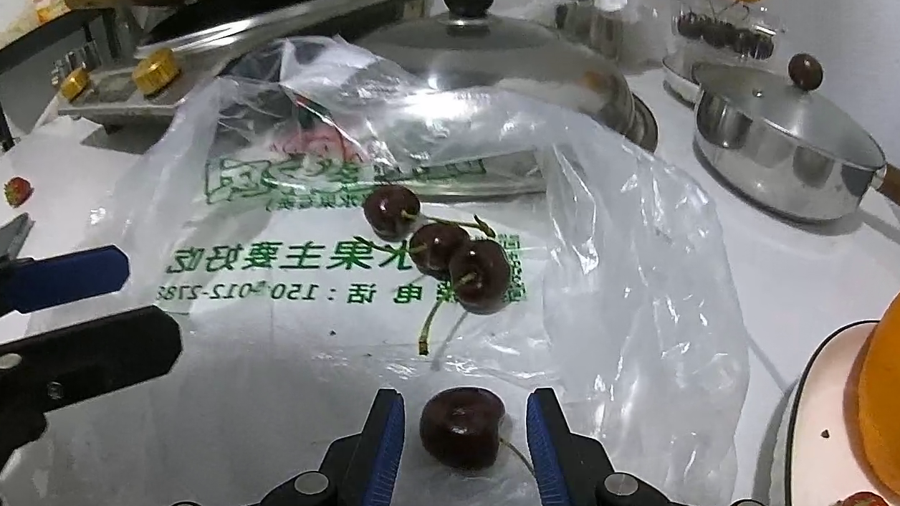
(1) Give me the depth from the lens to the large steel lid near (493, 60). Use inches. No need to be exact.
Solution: 11 in
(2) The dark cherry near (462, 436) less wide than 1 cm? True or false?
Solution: False
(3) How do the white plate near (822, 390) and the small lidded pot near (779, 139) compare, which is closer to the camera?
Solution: The white plate
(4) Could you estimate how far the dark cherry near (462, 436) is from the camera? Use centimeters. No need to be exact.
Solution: 13 cm
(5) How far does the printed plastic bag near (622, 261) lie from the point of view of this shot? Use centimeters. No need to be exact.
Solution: 15 cm
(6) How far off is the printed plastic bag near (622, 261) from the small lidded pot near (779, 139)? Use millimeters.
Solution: 176 mm
